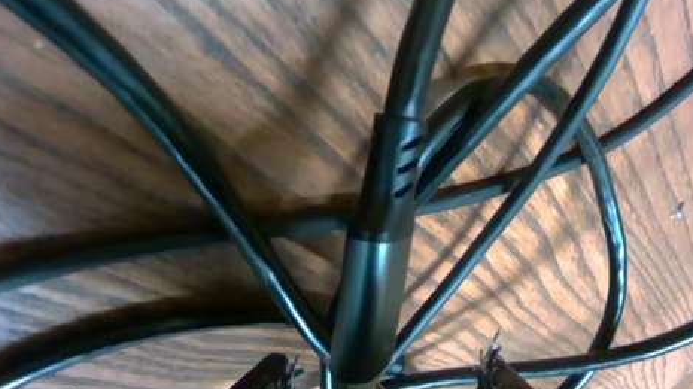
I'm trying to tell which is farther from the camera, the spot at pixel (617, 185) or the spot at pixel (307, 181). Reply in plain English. Given the spot at pixel (617, 185) and the spot at pixel (307, 181), the farther one from the lens is the spot at pixel (617, 185).
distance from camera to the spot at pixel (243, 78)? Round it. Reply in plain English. The distance from the camera to the spot at pixel (243, 78) is 0.07 meters.
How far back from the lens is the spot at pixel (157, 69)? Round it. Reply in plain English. The depth of the spot at pixel (157, 69) is 0.06 meters.
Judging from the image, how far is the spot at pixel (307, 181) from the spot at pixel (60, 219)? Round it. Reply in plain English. The segment joining the spot at pixel (307, 181) and the spot at pixel (60, 219) has a length of 0.04 meters.
